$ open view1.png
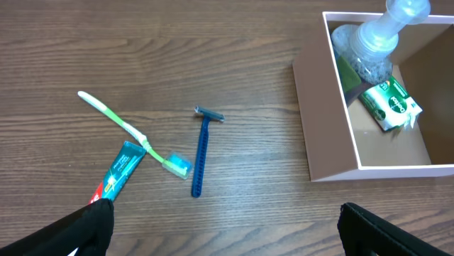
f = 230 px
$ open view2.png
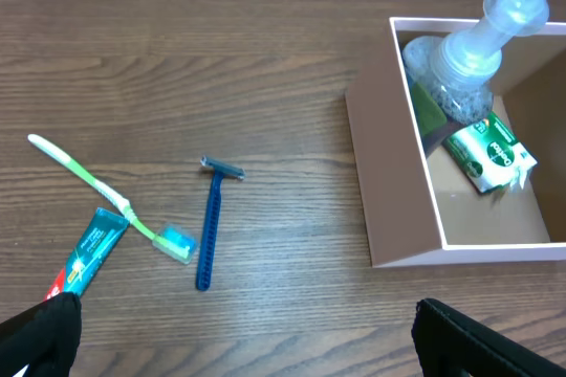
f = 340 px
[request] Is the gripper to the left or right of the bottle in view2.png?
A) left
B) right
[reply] A) left
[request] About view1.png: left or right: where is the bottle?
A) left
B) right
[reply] B) right
